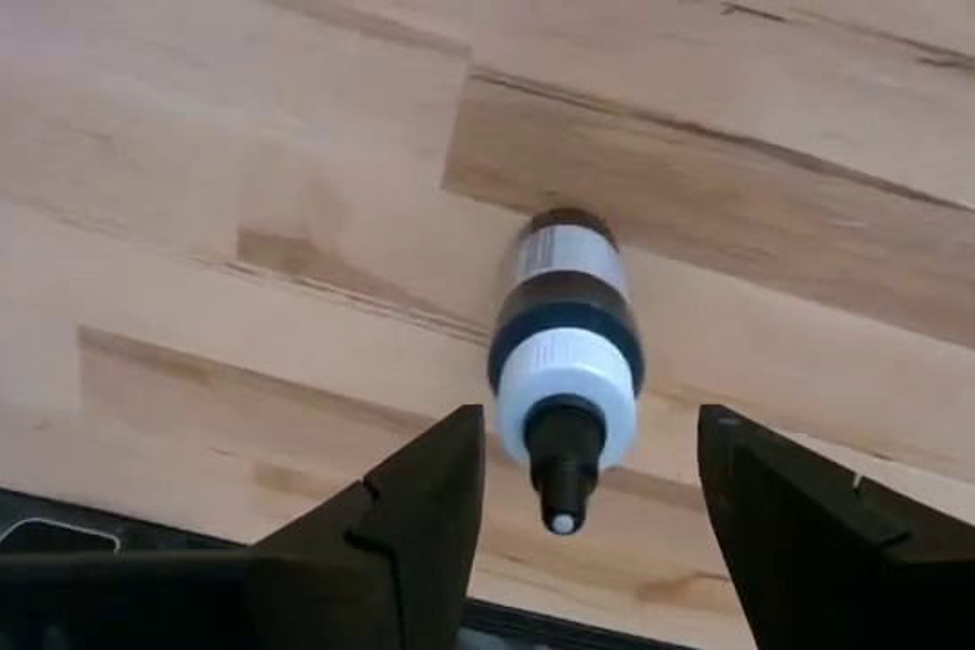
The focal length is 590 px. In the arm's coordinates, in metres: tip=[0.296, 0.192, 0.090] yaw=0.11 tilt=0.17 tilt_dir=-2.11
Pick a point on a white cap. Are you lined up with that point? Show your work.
White cap: pixel (566, 362)
Going straight down, the gripper lands at: (599, 426)
Offset right in the image: about -0.007 m
Offset up in the image: about 0.011 m
Image right, in the arm's axes = (cos(yaw), sin(yaw)) = (cos(0.11), sin(0.11)) = (0.994, 0.110)
Image up, in the arm's axes = (-sin(yaw), cos(yaw)) = (-0.110, 0.994)
Move = offset right * image right + offset up * image up = -0.007 * (0.994, 0.110) + 0.011 * (-0.110, 0.994) = (-0.008, 0.010) m
New position = tip + move = (0.296, 0.192) + (-0.008, 0.010) = (0.288, 0.202) m
Distance to move = sqrt((-0.008)^2 + 0.010^2) = 0.013 m
Lined up (within 0.02 m)? 0.013 < 0.02, so yes
